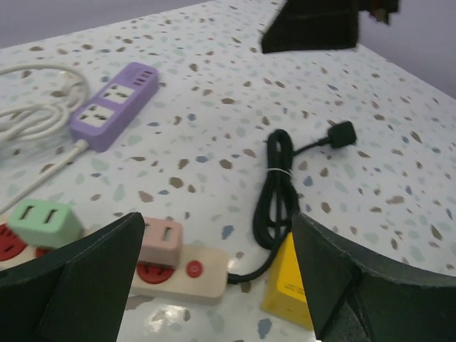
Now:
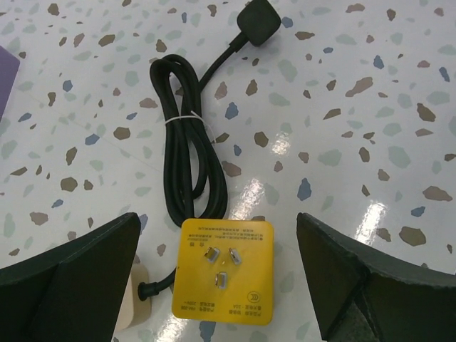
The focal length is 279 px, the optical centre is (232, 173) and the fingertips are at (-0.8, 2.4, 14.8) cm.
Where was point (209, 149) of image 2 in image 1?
[292, 199]
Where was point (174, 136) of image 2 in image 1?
[271, 180]
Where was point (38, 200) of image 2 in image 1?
[148, 184]
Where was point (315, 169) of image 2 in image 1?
[360, 241]
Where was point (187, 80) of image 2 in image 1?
[288, 149]
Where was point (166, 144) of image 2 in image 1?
[264, 183]
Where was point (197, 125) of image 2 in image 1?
[286, 180]
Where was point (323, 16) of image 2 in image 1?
[376, 148]
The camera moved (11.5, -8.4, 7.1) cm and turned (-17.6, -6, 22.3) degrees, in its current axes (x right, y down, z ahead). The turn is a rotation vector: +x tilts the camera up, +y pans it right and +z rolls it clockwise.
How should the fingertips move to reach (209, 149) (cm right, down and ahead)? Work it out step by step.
Match in image 1: (292, 199)
Lens distortion: small
Corrected for the turn = (292, 199) rotated by (17.6, 6, -22.3) degrees = (314, 81)
Parallax in x = 314 - 209 = 105 px
Pixels from centre = 314 - 232 = 82 px
Depth = (focal length * move right - pixels from centre * move ahead) / parallax = (279 * 11.5 - 82 * 7.1) / 105 = (3208.5 - 582.2) / 105 = 2626.3 / 105 = 25.0 cm
Right of the camera = (x - centre x) * depth / focal length = (209 - 232) * 25.0 / 279 = -2.1 cm
Down from the camera = (y - centre y) * depth / focal length = (149 - 173) * 25.0 / 279 = -2.2 cm
From the fingertips = (right, down, depth) - fingertips = (-2.1, -2.2, 25.0) - (-0.8, 2.4, 14.8) = (-1.3, -4.6, 10.2) cm
Between the fingers? no
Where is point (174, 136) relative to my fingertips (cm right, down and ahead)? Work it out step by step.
Match in image 1: (271, 180)
Lens distortion: small
Corrected for the turn = (271, 180) rotated by (17.6, 6, -22.3) degrees = (286, 71)
Parallax in x = 286 - 174 = 112 px
Pixels from centre = 286 - 232 = 54 px
Depth = (focal length * move right - pixels from centre * move ahead) / parallax = (279 * 11.5 - 54 * 7.1) / 112 = (3208.5 - 383.4) / 112 = 2825.1 / 112 = 25.2 cm
Right of the camera = (x - centre x) * depth / focal length = (174 - 232) * 25.2 / 279 = -5.2 cm
Down from the camera = (y - centre y) * depth / focal length = (136 - 173) * 25.2 / 279 = -3.3 cm
From the fingertips = (right, down, depth) - fingertips = (-5.2, -3.3, 25.2) - (-0.8, 2.4, 14.8) = (-4.4, -5.7, 10.4) cm
Between the fingers? no
